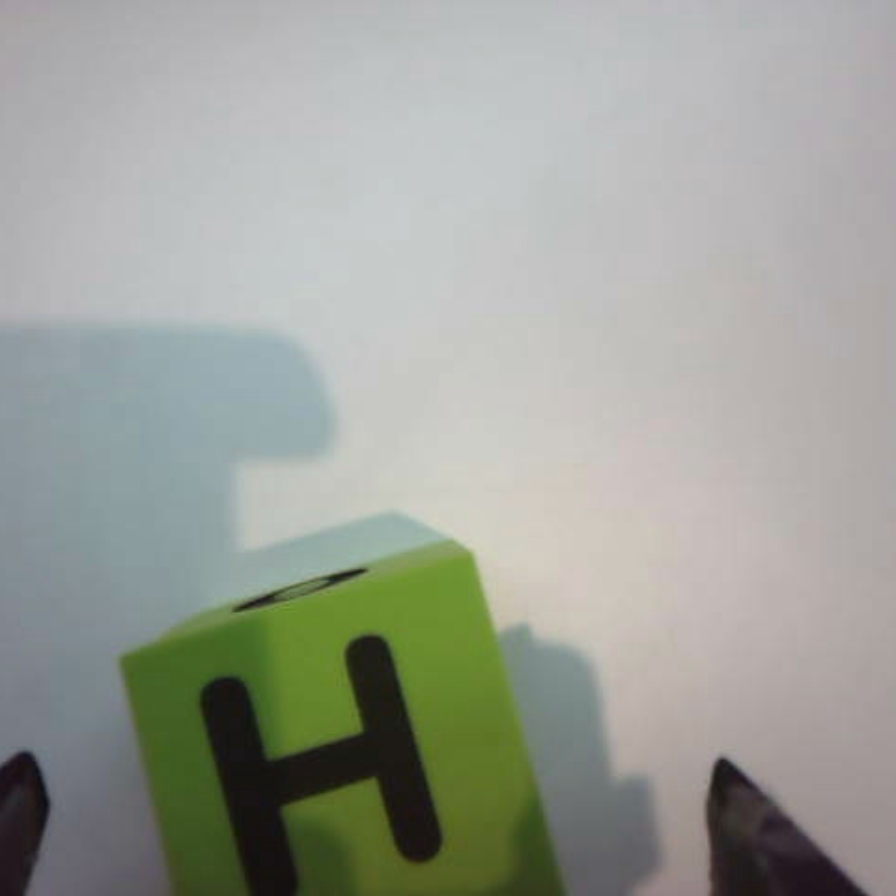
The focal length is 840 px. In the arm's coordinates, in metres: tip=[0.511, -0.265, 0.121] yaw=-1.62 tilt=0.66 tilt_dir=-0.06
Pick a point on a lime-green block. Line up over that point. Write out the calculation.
Lime-green block: at (340, 743)
Going straight down, the gripper lands at: (384, 752)
Error right in the picture ≈ -0.006 m
Error up in the picture ≈ 0.002 m
Picture right, in the arm's axes = (cos(yaw), sin(yaw)) = (cos(-1.62), sin(-1.62)) = (-0.049, -0.999)
Picture up, in the arm's axes = (-sin(yaw), cos(yaw)) = (0.999, -0.049)
Move = error right * picture right + error up * picture up = -0.006 * (-0.049, -0.999) + 0.002 * (0.999, -0.049) = (0.002, 0.006) m
Target = tip + move = (0.511, -0.265) + (0.002, 0.006) = (0.513, -0.259) m
Length of the move = sqrt(0.002^2 + 0.006^2) = 0.006 m
Lined up before the move (within 0.02 m)? 0.006 < 0.02, so yes
